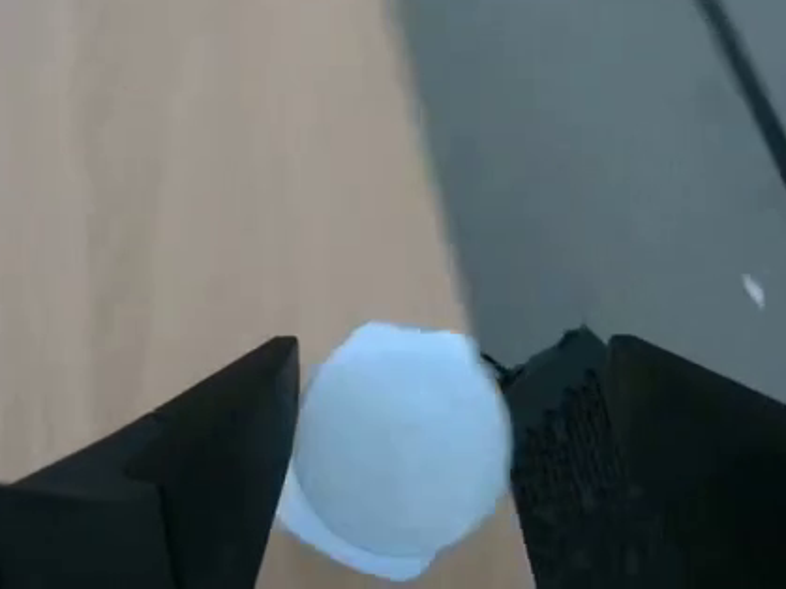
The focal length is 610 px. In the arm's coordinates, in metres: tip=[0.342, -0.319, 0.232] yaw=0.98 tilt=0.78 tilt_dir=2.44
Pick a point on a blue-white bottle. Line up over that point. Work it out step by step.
Blue-white bottle: at (400, 449)
Spot straight below the gripper: (445, 366)
Error right in the image ≈ -0.008 m
Error up in the image ≈ -0.015 m
Image right, in the arm's axes = (cos(yaw), sin(yaw)) = (cos(0.98), sin(0.98)) = (0.557, 0.830)
Image up, in the arm's axes = (-sin(yaw), cos(yaw)) = (-0.830, 0.557)
Move = error right · image right + error up · image up = -0.008 · (0.557, 0.830) + (-0.015) · (-0.830, 0.557) = (0.008, -0.015) m
Goal = tip + move = (0.342, -0.319) + (0.008, -0.015) = (0.350, -0.334) m
Distance to move = √(0.008² + (-0.015)²) = 0.017 m
Already lined up (within 0.02 m)? 0.017 < 0.02, so yes
